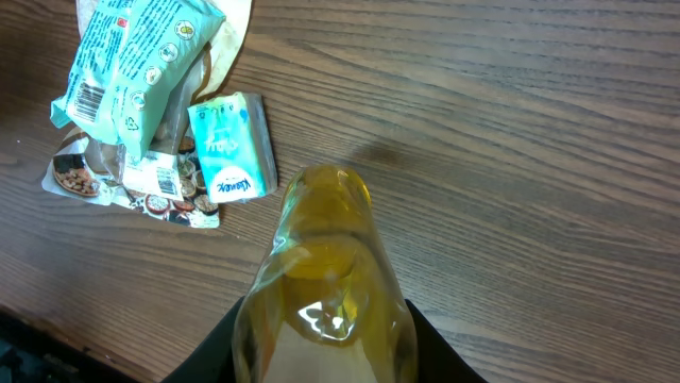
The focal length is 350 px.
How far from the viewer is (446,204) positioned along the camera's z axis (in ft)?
0.773

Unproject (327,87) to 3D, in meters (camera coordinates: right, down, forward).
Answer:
(-0.006, -0.072, 0.245)

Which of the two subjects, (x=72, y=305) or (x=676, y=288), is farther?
(x=72, y=305)

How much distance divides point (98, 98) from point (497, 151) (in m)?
0.270

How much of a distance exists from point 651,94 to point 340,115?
0.181 meters

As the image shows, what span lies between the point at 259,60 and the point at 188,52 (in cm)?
4.9

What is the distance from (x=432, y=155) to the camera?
232 millimetres

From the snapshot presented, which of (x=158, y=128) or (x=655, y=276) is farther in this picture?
(x=158, y=128)

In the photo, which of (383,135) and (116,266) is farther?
(116,266)

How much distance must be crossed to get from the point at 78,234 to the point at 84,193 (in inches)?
3.81

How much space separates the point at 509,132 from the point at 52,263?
46.7 cm

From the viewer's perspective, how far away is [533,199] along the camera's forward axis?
21.8cm

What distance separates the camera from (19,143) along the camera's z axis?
353mm

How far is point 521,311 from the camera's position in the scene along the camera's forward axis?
23.4cm

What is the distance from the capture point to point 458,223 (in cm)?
23.6

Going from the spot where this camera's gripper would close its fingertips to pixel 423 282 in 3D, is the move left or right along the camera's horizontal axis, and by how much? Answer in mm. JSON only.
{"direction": "right", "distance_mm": 63}

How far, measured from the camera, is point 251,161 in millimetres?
244

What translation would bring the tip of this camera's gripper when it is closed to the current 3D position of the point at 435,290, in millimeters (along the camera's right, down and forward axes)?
(72, 39, 155)

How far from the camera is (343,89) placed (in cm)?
24.1

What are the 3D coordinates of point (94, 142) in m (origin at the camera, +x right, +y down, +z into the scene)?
(-0.187, -0.037, 0.264)

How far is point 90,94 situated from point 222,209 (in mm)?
123

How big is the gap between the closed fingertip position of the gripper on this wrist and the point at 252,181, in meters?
0.170

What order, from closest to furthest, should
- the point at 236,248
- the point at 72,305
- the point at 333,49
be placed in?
the point at 333,49 → the point at 236,248 → the point at 72,305

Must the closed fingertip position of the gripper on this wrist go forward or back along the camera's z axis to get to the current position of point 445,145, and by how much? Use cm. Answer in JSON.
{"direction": "forward", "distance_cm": 13.3}

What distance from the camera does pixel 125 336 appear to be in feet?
1.190

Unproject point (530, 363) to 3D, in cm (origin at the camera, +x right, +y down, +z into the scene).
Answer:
(13.6, 12.1, 23.9)

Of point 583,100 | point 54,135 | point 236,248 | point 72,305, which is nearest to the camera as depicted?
point 583,100
